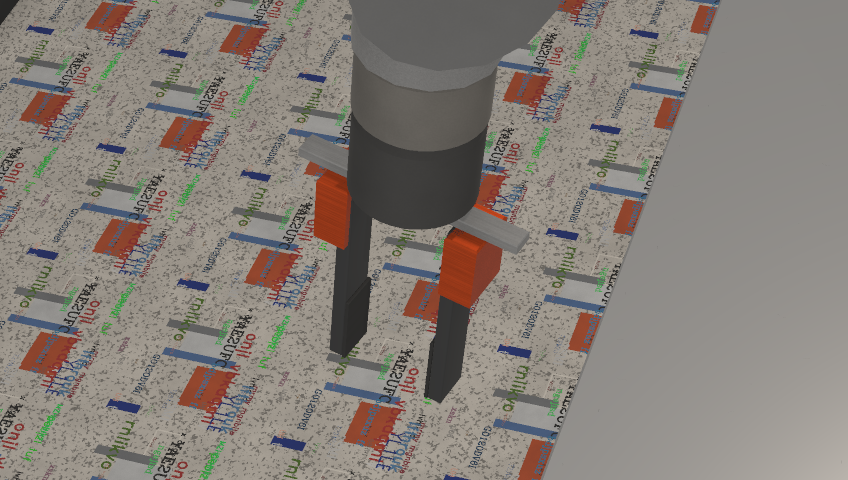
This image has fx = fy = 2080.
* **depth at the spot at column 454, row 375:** 108.7 cm
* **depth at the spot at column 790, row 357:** 142.2 cm
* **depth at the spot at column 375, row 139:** 96.2 cm
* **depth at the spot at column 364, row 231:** 105.6 cm
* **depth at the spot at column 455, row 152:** 96.1 cm
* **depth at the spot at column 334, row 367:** 268.0 cm
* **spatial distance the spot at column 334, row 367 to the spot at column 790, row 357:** 131.3 cm
